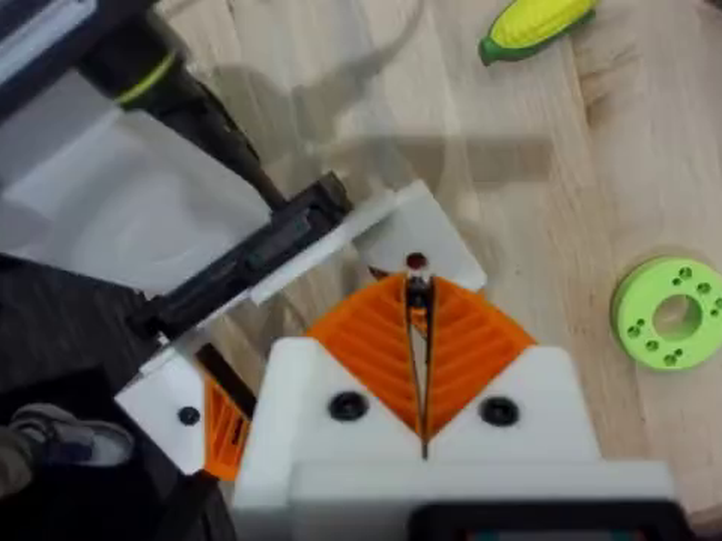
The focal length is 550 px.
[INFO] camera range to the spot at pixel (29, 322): 140.2 cm.
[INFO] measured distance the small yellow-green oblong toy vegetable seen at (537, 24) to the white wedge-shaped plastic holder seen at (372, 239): 21.7 cm.
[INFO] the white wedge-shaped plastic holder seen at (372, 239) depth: 23.6 cm.
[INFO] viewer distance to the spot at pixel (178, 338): 26.4 cm.
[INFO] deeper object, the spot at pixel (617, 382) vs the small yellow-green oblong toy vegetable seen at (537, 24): The spot at pixel (617, 382).
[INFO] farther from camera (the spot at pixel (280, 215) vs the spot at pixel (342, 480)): The spot at pixel (280, 215).
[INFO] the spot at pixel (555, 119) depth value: 39.2 cm.
